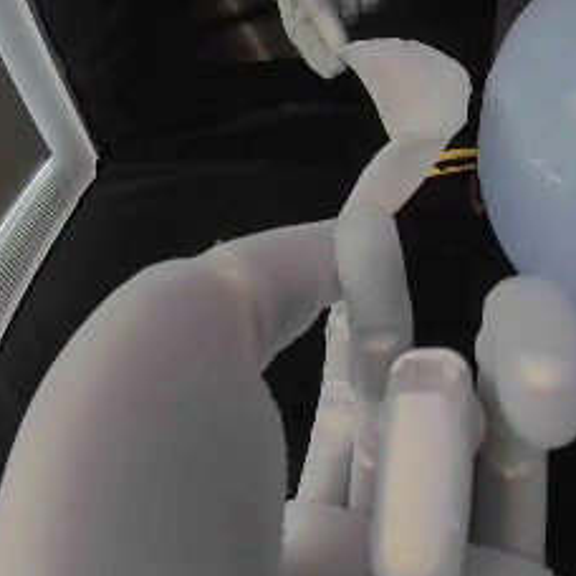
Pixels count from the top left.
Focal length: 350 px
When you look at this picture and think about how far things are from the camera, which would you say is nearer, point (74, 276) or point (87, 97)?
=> Point (74, 276).
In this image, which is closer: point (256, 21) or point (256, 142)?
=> Point (256, 21).
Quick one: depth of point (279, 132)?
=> 118.4 cm.
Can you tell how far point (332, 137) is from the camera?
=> 110.4 cm.
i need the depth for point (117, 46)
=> 115.6 cm.
